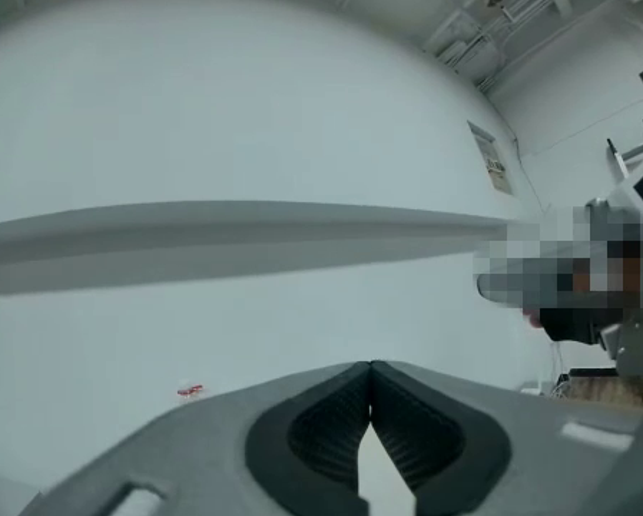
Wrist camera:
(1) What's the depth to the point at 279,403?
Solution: Roughly 2.8 inches.
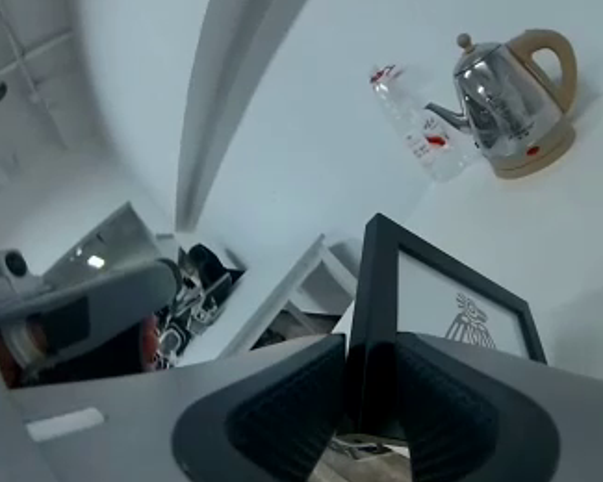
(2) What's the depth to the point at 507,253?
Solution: Roughly 10.6 inches.
